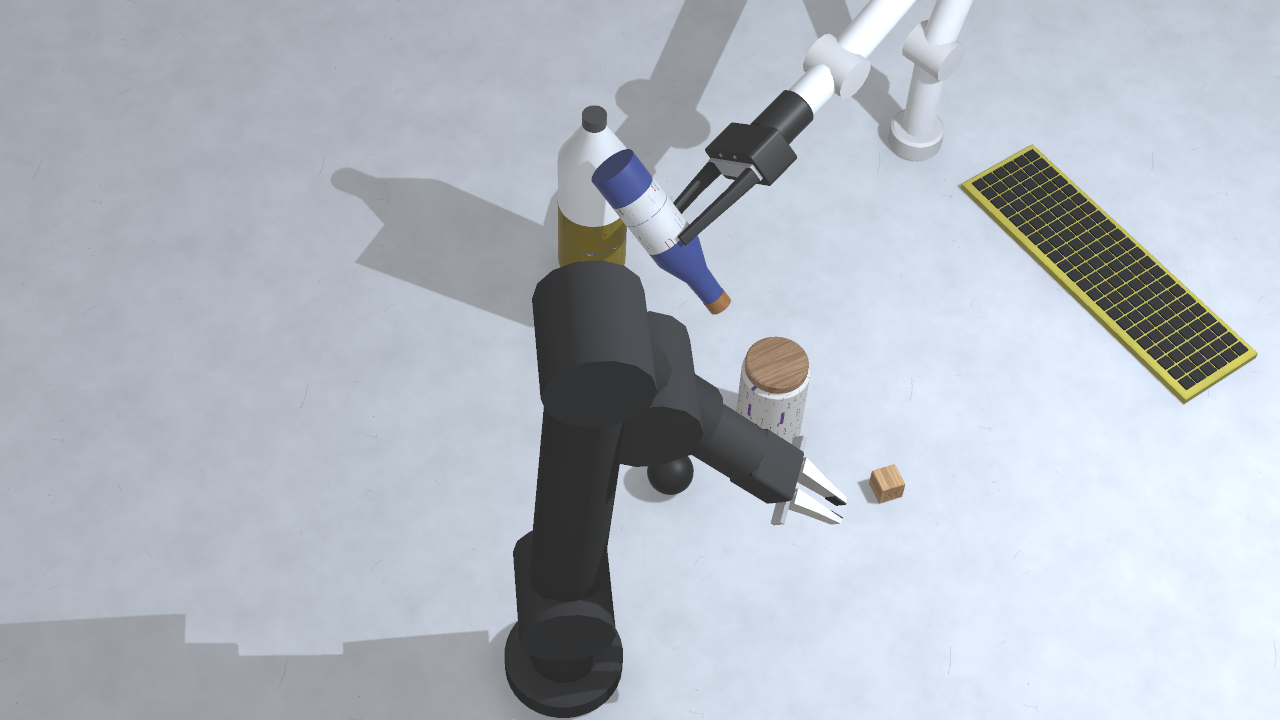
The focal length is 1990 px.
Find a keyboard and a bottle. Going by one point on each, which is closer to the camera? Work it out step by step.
Keyboard: at (1109, 273), depth ≈ 262.3 cm
Bottle: at (657, 225), depth ≈ 233.6 cm
Comparison: 233.6 < 262.3
Closer: bottle
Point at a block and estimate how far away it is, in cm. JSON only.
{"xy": [887, 483], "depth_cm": 240.3}
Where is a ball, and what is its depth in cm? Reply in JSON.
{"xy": [671, 476], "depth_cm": 237.8}
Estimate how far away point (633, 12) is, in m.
2.90
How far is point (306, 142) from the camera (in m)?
2.74
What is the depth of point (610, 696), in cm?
225.4
